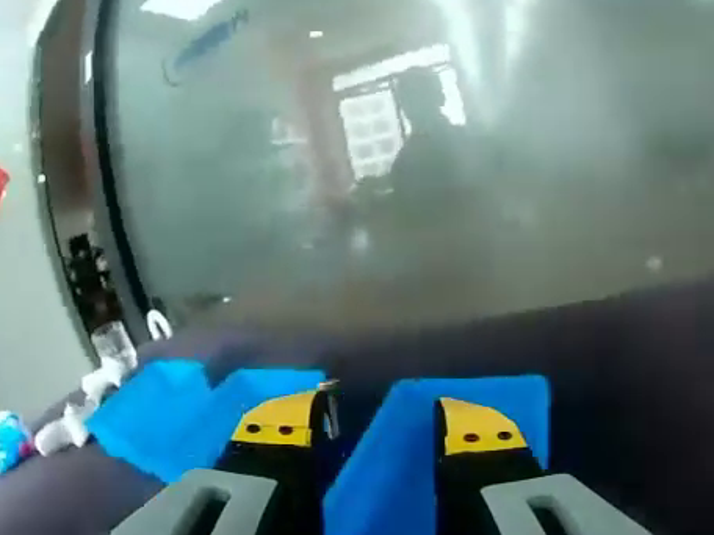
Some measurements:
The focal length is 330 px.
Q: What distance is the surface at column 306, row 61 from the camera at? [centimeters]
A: 39.4
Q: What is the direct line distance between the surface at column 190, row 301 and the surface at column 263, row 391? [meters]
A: 0.450
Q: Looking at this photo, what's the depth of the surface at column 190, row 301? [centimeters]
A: 68.0
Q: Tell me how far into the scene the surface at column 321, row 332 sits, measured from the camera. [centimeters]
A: 50.2
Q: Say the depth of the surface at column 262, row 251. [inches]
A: 21.3
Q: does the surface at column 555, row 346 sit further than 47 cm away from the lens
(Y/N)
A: N.
